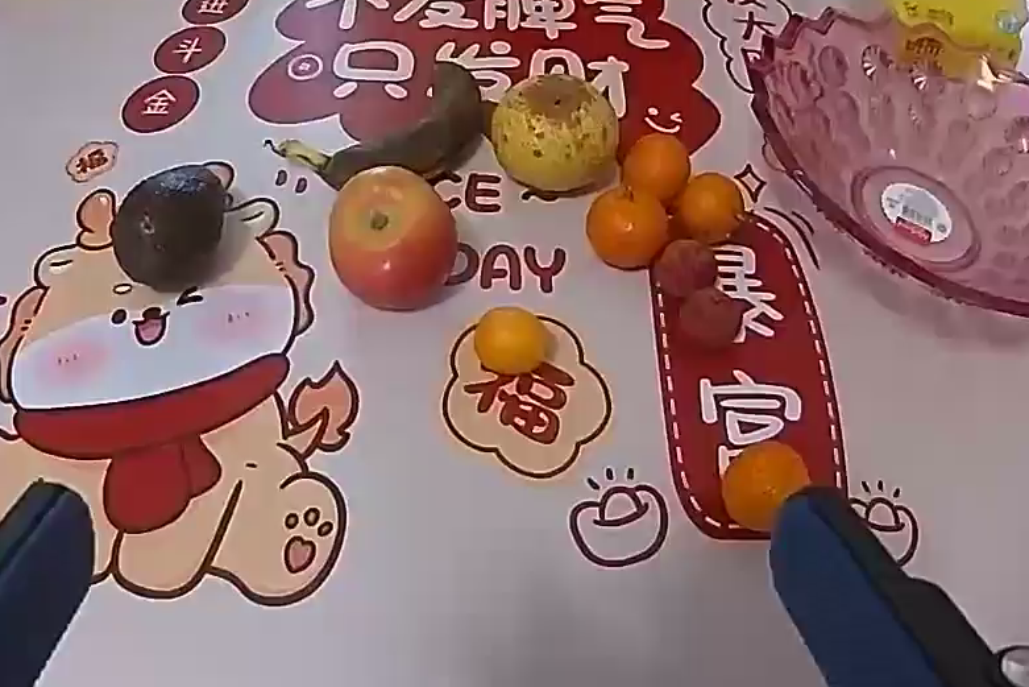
Query: Which way should I push the dark avocado at pixel (x=167, y=228) to get it closer to the red apple at pixel (x=388, y=234): right or left, from the camera's view?
A) left
B) right
Result: B
Query: If a reach ended at the dark avocado at pixel (x=167, y=228) instead of the red apple at pixel (x=388, y=234), which way must the arm go to fix it, left or right?
A) left
B) right
Result: B
